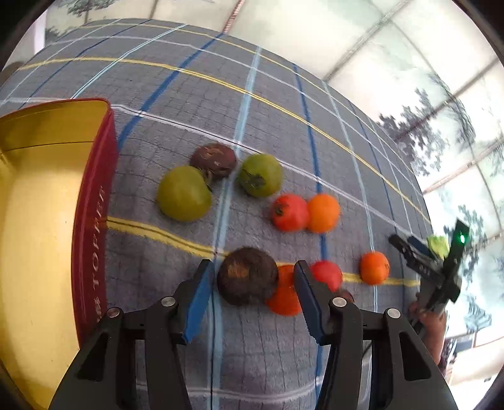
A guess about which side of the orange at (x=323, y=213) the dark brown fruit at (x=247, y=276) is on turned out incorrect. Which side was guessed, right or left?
right
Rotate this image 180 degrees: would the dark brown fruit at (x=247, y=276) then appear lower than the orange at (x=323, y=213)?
no
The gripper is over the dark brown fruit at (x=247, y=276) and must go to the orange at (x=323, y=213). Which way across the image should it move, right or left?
right
